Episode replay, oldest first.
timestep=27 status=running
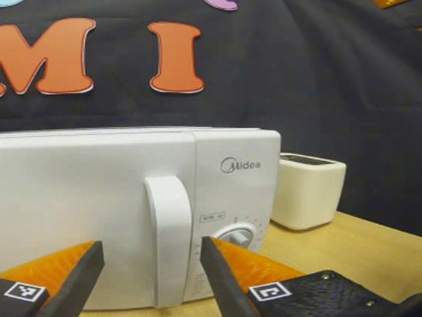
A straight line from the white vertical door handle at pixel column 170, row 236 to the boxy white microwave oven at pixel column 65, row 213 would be 6.8 centimetres long.
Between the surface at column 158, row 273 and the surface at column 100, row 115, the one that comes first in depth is the surface at column 158, row 273.
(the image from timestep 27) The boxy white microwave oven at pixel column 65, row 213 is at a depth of 12.5 centimetres.
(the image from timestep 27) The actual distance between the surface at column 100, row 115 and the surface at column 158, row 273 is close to 45.9 centimetres.
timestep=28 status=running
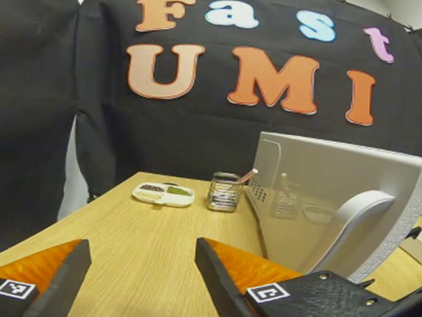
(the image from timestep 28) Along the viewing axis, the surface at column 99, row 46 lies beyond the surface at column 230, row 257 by 81.5 centimetres.
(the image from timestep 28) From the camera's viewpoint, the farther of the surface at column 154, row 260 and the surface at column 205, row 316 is the surface at column 154, row 260.
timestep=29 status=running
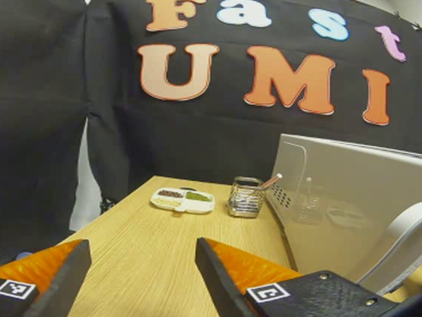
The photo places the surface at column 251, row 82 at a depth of 87.1 centimetres.
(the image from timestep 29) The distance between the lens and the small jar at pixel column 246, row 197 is 60.3 centimetres.
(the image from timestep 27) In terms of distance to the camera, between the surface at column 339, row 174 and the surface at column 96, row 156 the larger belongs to the surface at column 339, row 174.
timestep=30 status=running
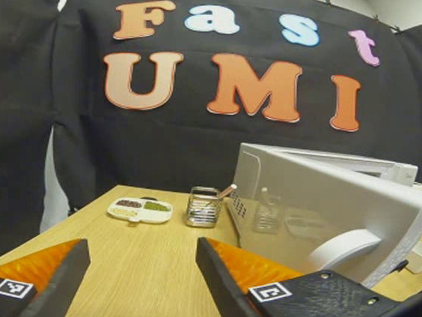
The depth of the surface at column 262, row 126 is 86.9 centimetres.
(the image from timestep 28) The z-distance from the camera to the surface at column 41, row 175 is 83.5 centimetres.
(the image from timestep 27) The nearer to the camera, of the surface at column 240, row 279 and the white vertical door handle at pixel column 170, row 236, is the surface at column 240, row 279.
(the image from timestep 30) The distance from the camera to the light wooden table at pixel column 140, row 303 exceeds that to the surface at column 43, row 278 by 19.1 centimetres.
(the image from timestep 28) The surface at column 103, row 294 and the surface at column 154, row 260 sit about 11.9 centimetres from each other.
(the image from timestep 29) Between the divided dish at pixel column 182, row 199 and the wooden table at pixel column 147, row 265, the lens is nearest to the wooden table.
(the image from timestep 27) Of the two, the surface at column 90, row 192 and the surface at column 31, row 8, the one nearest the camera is the surface at column 90, row 192.
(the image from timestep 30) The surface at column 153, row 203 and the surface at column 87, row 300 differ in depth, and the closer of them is the surface at column 87, row 300.
